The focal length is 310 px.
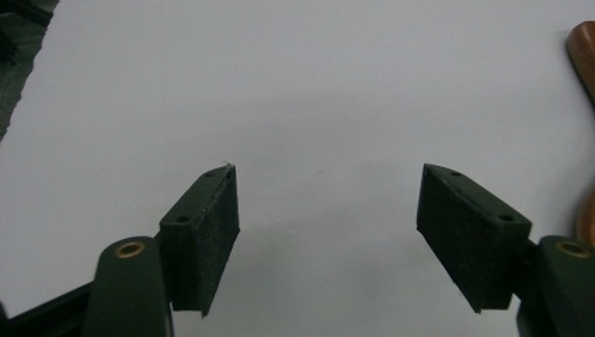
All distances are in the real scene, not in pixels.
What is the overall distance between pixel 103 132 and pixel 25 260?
2.57 inches

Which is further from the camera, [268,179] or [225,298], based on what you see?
[268,179]

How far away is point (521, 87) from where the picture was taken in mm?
181

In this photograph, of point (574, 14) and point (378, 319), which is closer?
point (378, 319)

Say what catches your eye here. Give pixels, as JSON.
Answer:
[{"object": "spoon", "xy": [583, 56]}]

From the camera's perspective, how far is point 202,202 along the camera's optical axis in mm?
77

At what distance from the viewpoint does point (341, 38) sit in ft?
0.656

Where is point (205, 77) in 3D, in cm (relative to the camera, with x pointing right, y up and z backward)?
(-5.4, 5.3, -17.7)

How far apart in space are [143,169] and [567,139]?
21.8 centimetres

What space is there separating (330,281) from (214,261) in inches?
2.24

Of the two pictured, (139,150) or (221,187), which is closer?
(221,187)

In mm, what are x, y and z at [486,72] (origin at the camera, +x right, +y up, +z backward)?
(117, 60, -187)

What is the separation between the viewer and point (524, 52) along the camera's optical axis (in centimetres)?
19.8

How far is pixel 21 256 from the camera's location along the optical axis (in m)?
0.120

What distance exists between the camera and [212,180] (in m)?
0.090

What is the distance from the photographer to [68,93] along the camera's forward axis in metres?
0.168

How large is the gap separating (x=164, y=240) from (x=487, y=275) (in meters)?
0.074

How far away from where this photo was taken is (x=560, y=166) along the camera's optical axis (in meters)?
0.152
